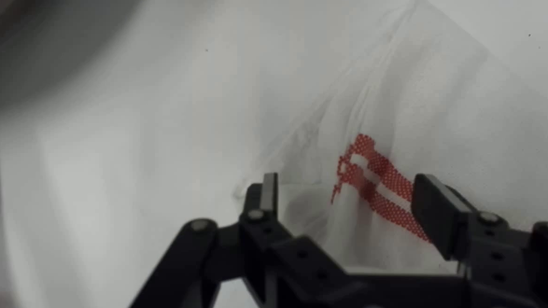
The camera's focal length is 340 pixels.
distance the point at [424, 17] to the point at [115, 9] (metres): 0.17
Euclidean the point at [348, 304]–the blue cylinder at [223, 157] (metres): Blue cylinder not visible
